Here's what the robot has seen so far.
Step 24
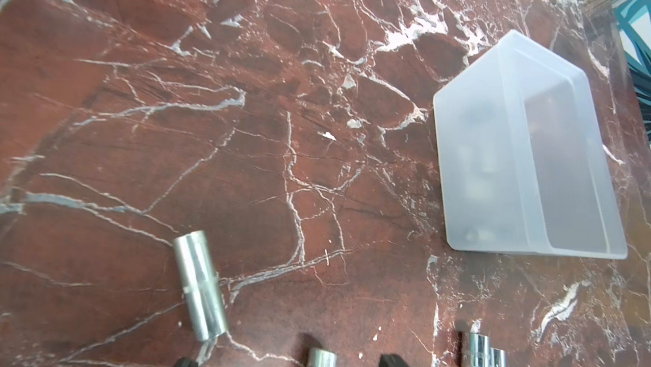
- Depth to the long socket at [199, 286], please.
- Approximately 14.2 cm.
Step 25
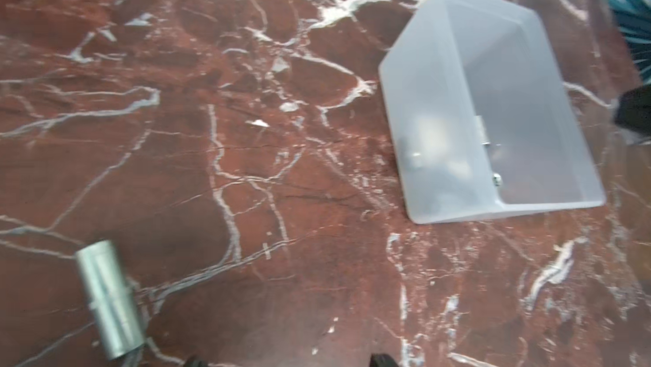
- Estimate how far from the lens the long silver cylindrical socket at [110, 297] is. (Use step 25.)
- Approximately 13.3 cm.
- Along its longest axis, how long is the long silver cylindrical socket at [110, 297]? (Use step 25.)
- Approximately 4.8 cm.
